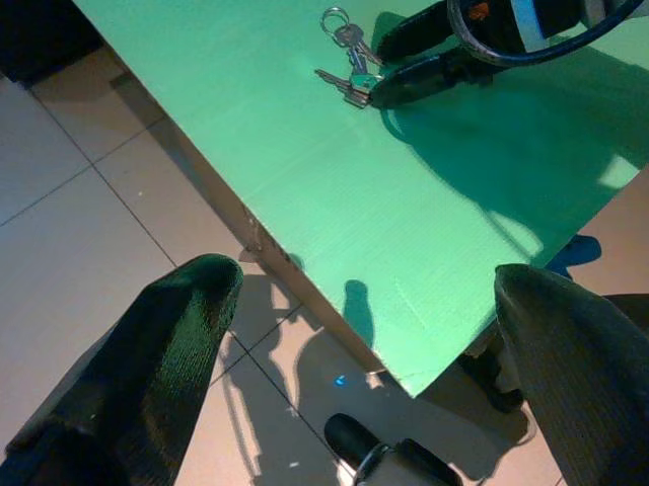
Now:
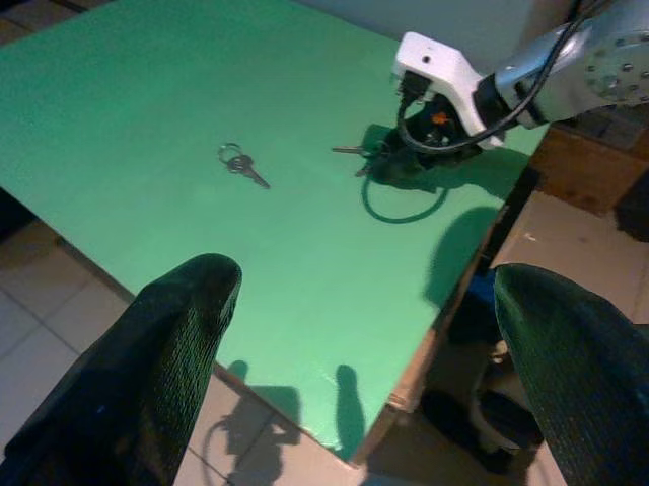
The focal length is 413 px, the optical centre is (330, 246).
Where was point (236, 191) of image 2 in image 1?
[338, 66]
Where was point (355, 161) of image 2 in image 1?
hidden
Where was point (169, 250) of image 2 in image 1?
[258, 113]
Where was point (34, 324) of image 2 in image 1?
[84, 163]
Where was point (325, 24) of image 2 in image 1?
out of view
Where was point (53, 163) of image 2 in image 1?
out of view
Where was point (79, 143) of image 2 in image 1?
out of view
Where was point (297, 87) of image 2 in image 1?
out of view
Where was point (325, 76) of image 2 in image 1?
out of view
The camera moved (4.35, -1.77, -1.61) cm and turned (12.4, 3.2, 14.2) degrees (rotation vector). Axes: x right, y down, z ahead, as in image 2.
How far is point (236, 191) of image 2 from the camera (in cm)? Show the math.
In image 1: (338, 66)
Lens distortion: small
With the camera's turn undone = (338, 66) rotated by (-12.4, -3.2, -14.2) degrees = (284, 169)
Shift in x = 284 − 236 = 48 px
Pixels from centre = 284 − 330 = -46 px
Depth = (focal length × move right − pixels from centre × move ahead) / shift = (413 × 4.35 − (-46) × (-1.61)) / 48 = (1796.55 − 74.06) / 48 = 1722.49 / 48 = 35.9 cm
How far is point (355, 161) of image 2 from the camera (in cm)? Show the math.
In image 1: hidden, so can't triangulate
Depth by eye ≈ 39.0 cm
